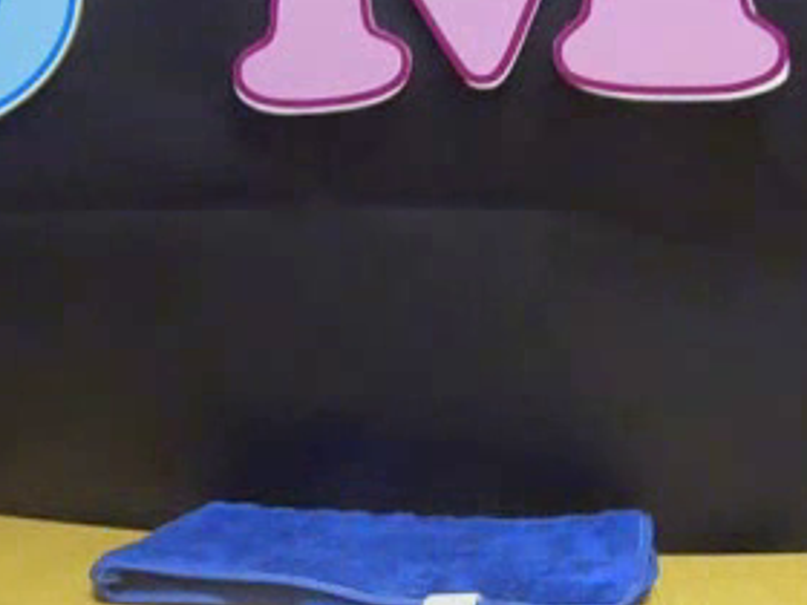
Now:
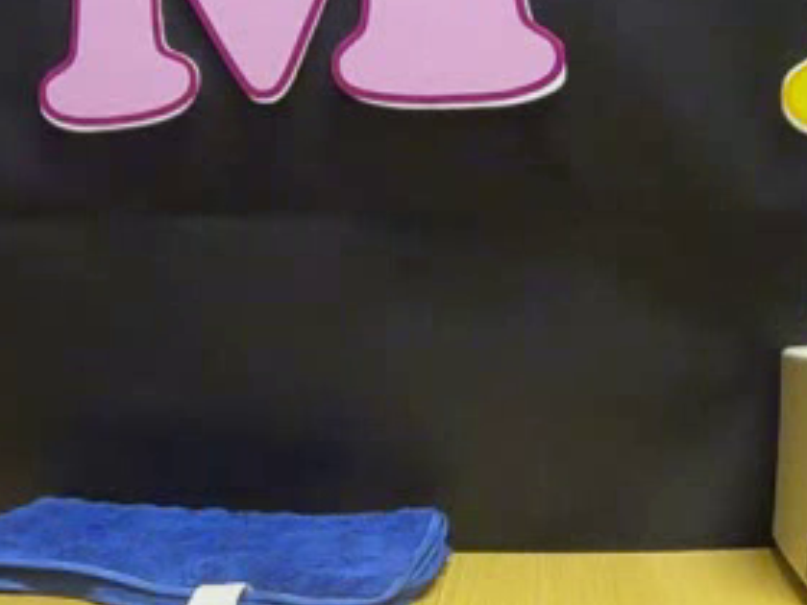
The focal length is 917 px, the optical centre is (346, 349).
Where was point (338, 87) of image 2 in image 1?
[559, 75]
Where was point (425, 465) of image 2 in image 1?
[615, 465]
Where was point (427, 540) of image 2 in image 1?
[641, 543]
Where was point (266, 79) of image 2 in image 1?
[484, 64]
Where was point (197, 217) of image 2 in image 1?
[399, 207]
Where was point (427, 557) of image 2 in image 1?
[646, 560]
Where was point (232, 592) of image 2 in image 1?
[464, 602]
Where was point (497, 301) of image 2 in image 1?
[713, 298]
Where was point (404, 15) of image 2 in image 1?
[627, 3]
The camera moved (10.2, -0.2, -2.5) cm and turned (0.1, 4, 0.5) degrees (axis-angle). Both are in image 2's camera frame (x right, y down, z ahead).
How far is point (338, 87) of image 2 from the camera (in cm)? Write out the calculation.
In image 1: (559, 75)
Lens distortion: too large to triangulate
Depth ≈ 60.1 cm
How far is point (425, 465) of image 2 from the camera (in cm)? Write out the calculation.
In image 1: (615, 465)
Lens distortion: too large to triangulate
Depth ≈ 66.2 cm
